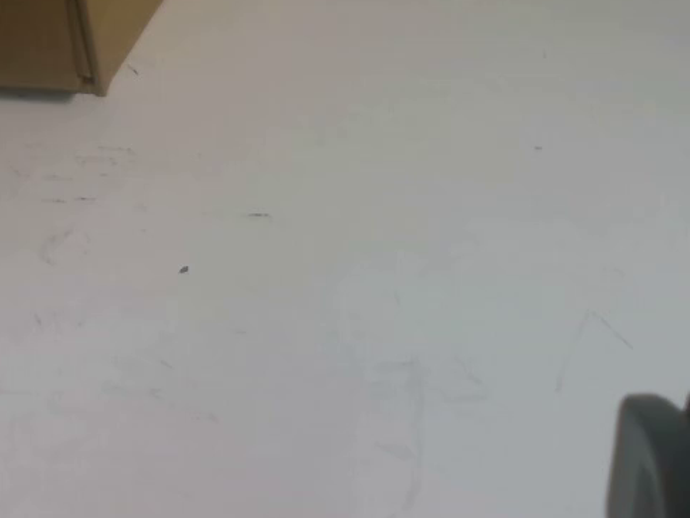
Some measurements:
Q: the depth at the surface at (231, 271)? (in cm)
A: 34.8 centimetres
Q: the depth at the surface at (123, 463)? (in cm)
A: 27.1 centimetres
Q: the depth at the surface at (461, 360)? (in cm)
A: 30.9 centimetres
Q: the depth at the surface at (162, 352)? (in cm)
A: 31.1 centimetres
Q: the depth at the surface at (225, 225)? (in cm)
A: 37.2 centimetres
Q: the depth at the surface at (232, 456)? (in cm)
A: 27.4 centimetres
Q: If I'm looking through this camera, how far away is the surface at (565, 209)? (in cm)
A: 38.4 centimetres
